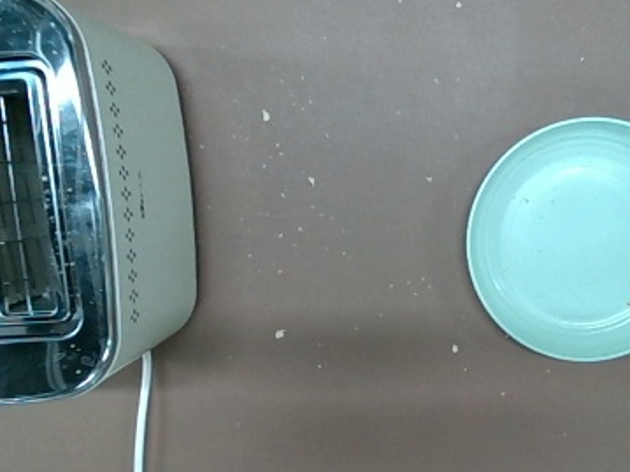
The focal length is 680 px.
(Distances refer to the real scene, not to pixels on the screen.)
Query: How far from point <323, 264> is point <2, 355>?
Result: Roughly 253 mm.
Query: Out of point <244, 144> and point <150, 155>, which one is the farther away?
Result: It would be point <244, 144>.
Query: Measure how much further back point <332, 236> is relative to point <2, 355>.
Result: My estimate is 150 mm.
